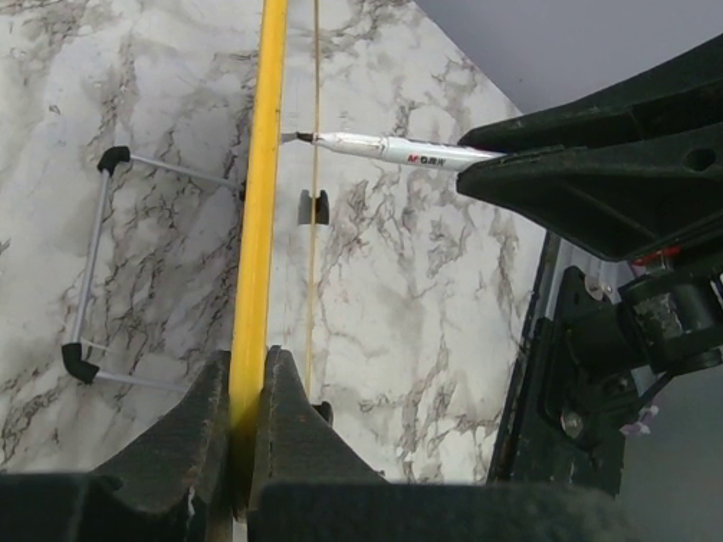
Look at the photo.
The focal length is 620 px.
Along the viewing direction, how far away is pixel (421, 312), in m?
about 0.528 metres

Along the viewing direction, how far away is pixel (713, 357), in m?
about 0.533 metres

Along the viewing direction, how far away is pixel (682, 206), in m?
about 0.246 metres

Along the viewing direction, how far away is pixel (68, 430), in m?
about 0.313 metres

